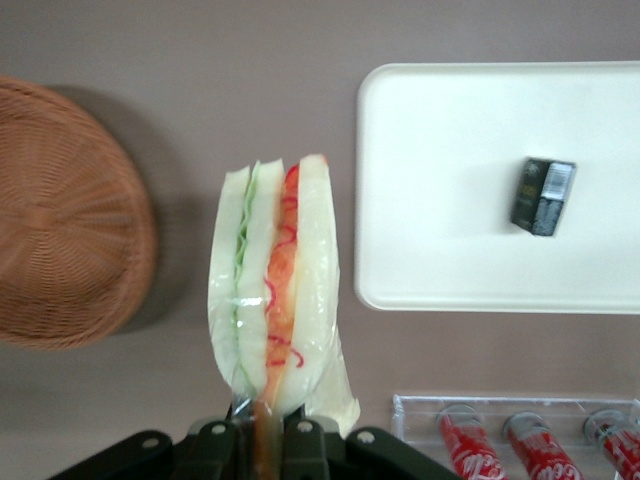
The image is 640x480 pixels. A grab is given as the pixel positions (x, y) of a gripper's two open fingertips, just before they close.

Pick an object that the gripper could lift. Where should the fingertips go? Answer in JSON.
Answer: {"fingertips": [[510, 231], [561, 152]]}

